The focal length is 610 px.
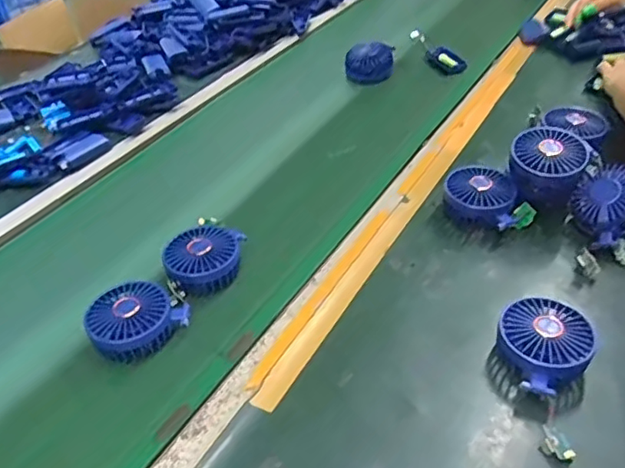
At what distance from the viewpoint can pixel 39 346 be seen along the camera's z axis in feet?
2.301

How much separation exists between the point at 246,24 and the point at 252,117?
1.190 feet

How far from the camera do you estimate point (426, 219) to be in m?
0.761

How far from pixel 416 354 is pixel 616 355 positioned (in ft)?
0.653

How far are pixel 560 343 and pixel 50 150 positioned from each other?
772 mm

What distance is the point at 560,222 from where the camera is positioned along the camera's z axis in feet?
2.476

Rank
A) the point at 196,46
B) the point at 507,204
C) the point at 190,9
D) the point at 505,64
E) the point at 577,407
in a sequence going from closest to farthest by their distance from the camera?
1. the point at 577,407
2. the point at 507,204
3. the point at 505,64
4. the point at 196,46
5. the point at 190,9

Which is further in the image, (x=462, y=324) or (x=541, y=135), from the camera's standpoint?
(x=541, y=135)

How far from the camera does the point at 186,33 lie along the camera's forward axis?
3.998ft

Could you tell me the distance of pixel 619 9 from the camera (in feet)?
3.560

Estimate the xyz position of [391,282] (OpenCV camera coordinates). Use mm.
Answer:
(90, 55, 691)

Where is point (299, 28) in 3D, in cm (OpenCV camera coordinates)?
(-2.7, -43.5, 128.5)

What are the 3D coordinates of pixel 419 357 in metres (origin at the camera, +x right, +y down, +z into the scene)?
(0.109, 0.126, 0.616)

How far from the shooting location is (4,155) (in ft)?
3.067

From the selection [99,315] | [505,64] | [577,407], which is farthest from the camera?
[505,64]

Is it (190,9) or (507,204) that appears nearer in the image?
(507,204)

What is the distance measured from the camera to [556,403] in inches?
22.40

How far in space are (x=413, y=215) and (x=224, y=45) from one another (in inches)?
23.50

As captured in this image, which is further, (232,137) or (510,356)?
(232,137)

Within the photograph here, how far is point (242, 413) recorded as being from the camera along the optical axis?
568 mm

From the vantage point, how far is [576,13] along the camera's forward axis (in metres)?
1.088

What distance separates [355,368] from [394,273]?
0.139m

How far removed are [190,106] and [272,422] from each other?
2.074 ft
